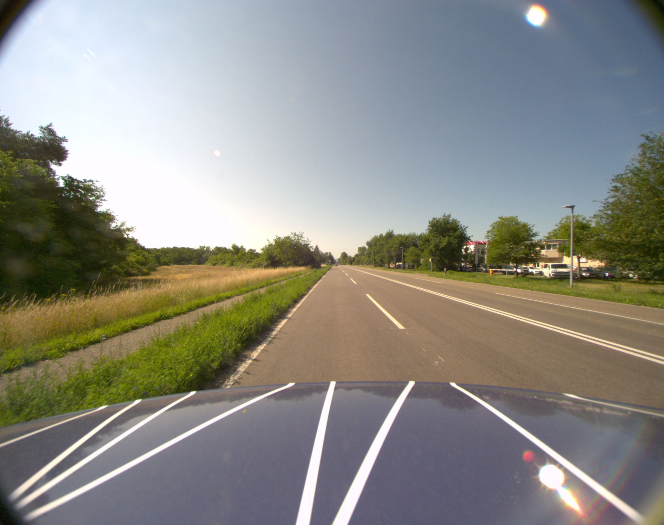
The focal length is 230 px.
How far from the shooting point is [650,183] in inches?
539

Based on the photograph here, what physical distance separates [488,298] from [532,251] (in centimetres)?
2026

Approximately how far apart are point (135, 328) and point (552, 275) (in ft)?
124

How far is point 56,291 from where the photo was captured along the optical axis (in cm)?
1411

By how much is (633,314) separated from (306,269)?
44.8 m

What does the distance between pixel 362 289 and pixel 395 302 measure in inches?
203

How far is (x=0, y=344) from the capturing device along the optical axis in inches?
175

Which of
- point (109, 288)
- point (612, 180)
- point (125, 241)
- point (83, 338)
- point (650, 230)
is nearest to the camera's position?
point (83, 338)

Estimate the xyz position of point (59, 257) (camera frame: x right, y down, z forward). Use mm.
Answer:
(-20010, -569, 17016)

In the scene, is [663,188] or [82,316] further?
[663,188]

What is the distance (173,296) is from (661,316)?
17190 mm

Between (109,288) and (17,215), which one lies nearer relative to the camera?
(17,215)

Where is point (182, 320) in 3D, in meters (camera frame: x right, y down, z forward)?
(-4.98, 1.83, 7.69)

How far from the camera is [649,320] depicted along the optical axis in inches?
264

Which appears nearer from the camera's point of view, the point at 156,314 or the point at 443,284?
the point at 156,314

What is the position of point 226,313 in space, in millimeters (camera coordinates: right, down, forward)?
(-3443, 1543, 7528)

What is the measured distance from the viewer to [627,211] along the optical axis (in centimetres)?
1423

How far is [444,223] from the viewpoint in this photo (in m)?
41.5

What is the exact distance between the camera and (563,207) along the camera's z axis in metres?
14.9

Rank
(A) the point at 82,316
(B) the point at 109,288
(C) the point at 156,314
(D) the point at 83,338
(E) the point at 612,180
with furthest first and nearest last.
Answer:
1. (B) the point at 109,288
2. (E) the point at 612,180
3. (C) the point at 156,314
4. (A) the point at 82,316
5. (D) the point at 83,338

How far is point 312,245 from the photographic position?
63.7 metres

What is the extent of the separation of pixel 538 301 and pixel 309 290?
11.2m

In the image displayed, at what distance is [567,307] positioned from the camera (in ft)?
28.7
